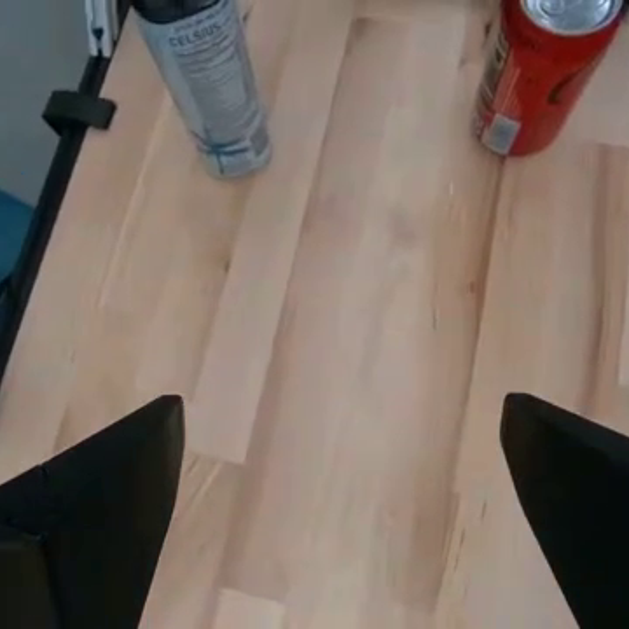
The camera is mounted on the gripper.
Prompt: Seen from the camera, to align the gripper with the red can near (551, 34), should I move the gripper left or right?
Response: Right.

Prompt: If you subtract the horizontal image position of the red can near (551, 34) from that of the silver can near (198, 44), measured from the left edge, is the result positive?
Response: No.

